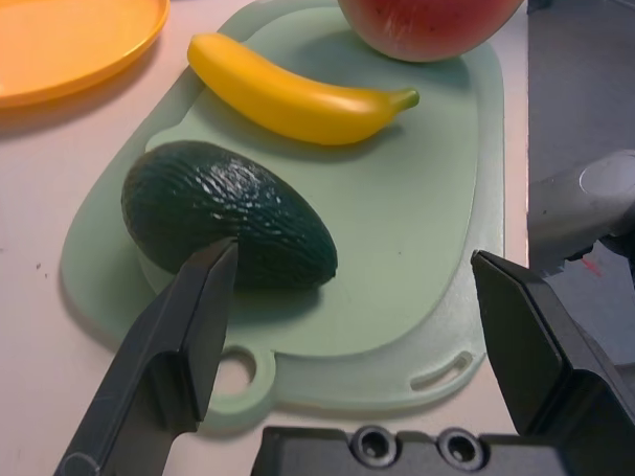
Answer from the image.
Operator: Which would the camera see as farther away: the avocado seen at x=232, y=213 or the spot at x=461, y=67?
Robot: spot at x=461, y=67
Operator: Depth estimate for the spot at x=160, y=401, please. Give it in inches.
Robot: 3.2
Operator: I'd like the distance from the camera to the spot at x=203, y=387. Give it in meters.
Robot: 0.091
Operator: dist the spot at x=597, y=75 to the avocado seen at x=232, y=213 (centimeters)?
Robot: 166.8
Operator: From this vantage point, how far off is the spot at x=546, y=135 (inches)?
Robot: 48.1
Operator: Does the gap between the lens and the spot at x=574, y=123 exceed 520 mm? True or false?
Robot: true
